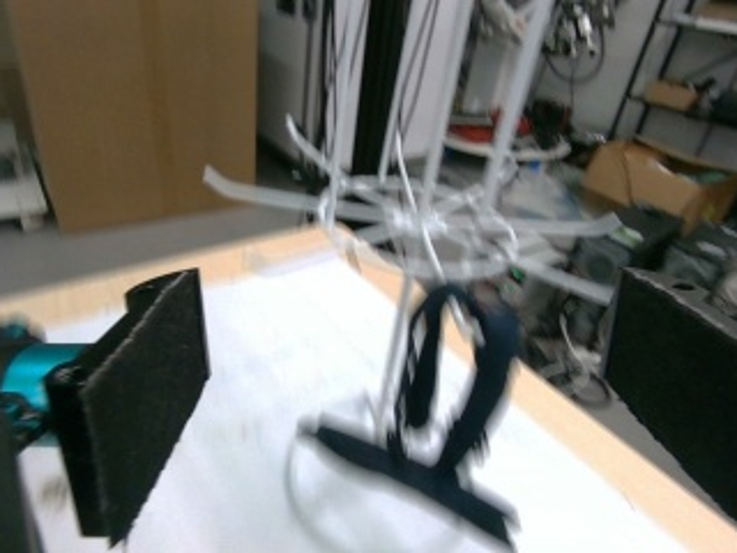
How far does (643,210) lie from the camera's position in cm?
166.1

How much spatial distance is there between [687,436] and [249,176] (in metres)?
2.14

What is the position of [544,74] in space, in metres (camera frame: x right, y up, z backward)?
(1.143, 1.313, -3.282)

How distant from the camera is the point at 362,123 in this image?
1.51 metres

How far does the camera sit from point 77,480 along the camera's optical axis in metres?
0.06

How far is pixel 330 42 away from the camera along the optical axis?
128.9cm

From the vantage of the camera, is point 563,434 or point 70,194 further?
point 70,194

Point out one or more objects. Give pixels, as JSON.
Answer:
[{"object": "dark strap", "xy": [496, 367]}]

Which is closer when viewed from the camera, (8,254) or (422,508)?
(422,508)

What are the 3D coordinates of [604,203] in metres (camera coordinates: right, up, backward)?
(1.187, 0.366, -2.555)

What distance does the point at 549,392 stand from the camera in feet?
1.59

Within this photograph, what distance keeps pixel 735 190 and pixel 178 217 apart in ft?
8.08

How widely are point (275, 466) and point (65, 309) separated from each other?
29.1 centimetres

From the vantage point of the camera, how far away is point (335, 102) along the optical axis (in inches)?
53.71

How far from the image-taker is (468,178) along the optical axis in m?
2.76

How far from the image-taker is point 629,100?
2960 mm

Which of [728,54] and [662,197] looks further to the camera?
[728,54]

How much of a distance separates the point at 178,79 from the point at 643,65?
2.58 metres
